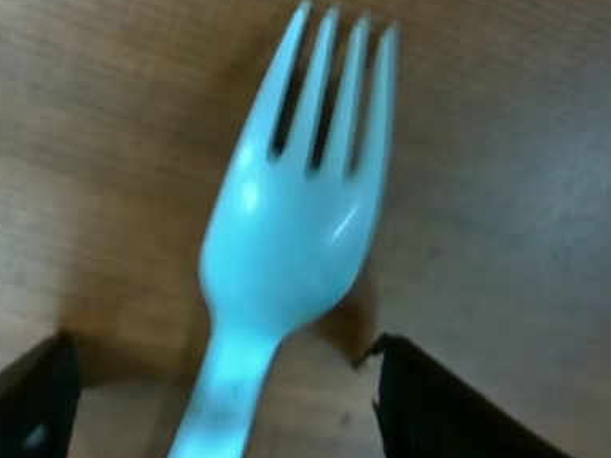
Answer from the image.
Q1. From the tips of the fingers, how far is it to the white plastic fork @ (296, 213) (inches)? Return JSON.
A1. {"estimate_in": 1.3}

